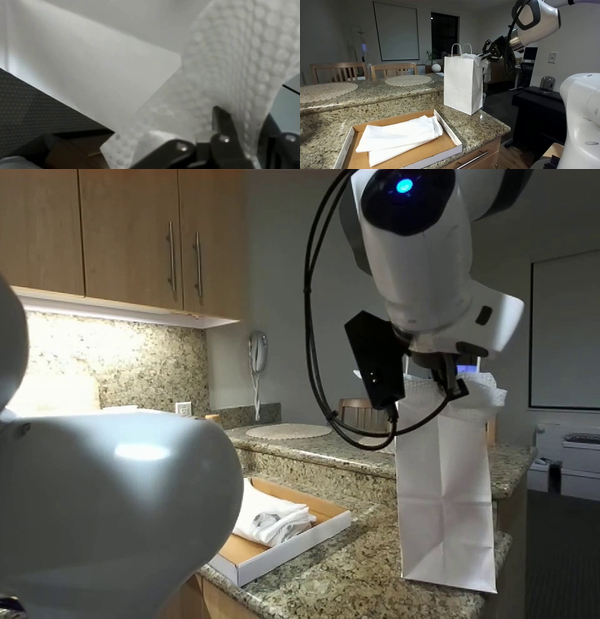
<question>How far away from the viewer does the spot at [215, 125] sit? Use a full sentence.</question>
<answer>From the viewpoint of this photo, the spot at [215, 125] is 14.7 centimeters away.</answer>
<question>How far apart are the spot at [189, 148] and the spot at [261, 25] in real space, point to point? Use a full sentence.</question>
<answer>The vector from the spot at [189, 148] to the spot at [261, 25] has a length of 6.3 centimeters.</answer>
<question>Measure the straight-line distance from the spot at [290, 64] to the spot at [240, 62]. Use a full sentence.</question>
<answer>Going straight from the spot at [290, 64] to the spot at [240, 62] covers 2.4 centimeters.</answer>
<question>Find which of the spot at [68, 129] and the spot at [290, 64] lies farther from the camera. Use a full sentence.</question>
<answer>Seen from the camera, of the spot at [68, 129] and the spot at [290, 64] the further one is the spot at [68, 129].</answer>
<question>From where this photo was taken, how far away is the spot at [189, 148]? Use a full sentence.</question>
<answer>The camera is separated from the spot at [189, 148] by 11.7 centimeters.</answer>
